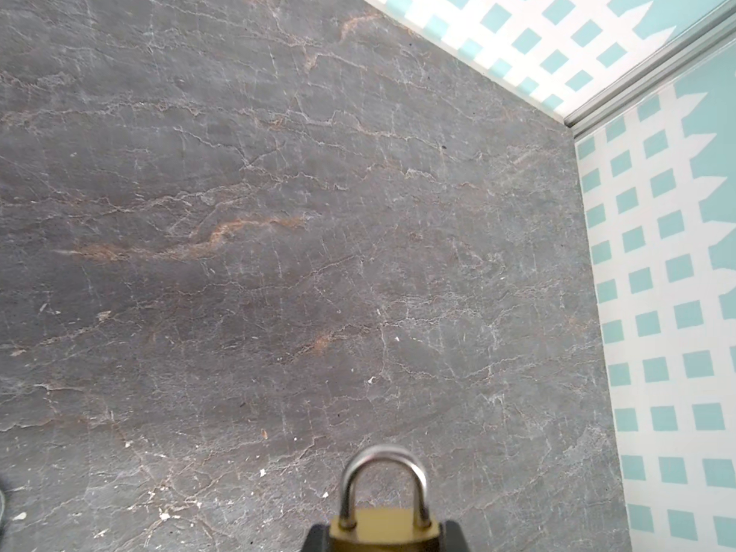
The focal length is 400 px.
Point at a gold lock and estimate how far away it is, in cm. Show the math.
Position in the image: (384, 541)
Edges: (331, 543), (438, 543)
Size in pixels = 438 − 331 = 107 px
Physical size ≈ 2.2 cm
Distance = focal length × physical size / size in pixels = 400 × 2.2 / 107 = 8.2 cm
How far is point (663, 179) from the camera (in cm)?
57.1
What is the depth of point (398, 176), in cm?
42.6
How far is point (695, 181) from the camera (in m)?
0.535
